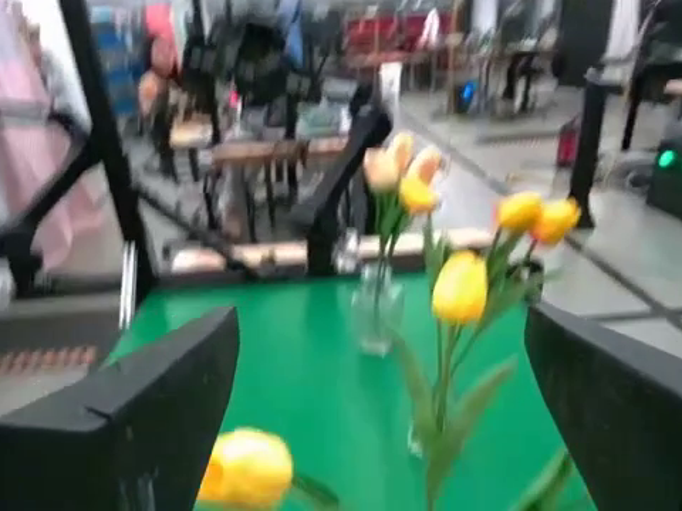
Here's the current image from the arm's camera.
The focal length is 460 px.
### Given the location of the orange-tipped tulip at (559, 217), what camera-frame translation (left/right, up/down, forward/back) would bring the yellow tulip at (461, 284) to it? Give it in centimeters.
Right 11.4 centimeters; up 5.0 centimeters; forward 10.6 centimeters.

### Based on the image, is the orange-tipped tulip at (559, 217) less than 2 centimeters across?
No.

